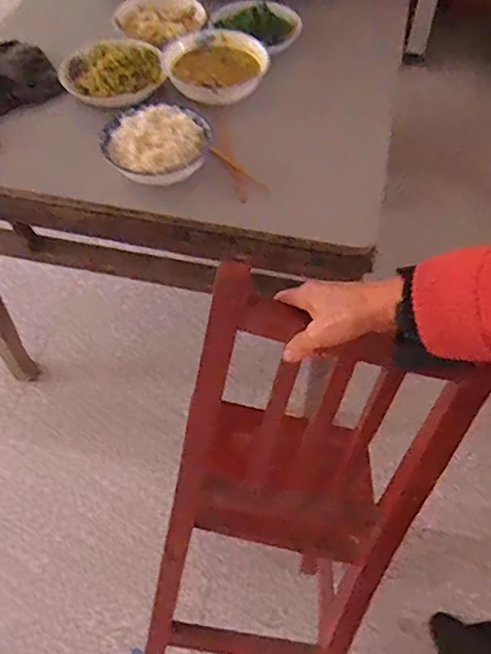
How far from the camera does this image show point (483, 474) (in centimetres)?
121.7

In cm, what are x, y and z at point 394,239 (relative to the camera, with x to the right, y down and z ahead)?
(47.9, -28.0, 172.3)

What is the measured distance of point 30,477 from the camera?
1.25 metres

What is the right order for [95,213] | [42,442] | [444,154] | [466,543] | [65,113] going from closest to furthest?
[95,213], [65,113], [466,543], [42,442], [444,154]

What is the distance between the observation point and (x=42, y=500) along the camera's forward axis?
4.009 feet

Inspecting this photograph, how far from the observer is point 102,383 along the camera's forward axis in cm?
138.7

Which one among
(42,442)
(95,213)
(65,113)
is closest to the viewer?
(95,213)

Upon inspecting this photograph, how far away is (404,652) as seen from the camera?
1.06 m

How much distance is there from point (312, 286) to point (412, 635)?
0.94 m

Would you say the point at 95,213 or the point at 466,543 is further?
the point at 466,543

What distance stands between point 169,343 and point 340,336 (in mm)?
1000

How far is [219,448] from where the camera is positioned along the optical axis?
2.095 ft

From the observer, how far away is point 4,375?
1.41m

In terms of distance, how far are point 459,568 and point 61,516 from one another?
0.89m

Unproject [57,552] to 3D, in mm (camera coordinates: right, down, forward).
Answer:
(-407, 488, 1158)

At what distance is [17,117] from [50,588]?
0.93 m

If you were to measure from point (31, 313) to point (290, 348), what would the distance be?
1.15 metres

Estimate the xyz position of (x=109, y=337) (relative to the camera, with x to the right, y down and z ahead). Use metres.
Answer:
(-0.371, 0.028, 1.461)

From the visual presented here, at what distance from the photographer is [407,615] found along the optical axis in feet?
3.66

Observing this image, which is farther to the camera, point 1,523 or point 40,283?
point 40,283

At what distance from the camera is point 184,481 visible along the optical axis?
0.67 metres

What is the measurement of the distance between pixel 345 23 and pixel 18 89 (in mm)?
776

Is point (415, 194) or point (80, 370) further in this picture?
point (415, 194)
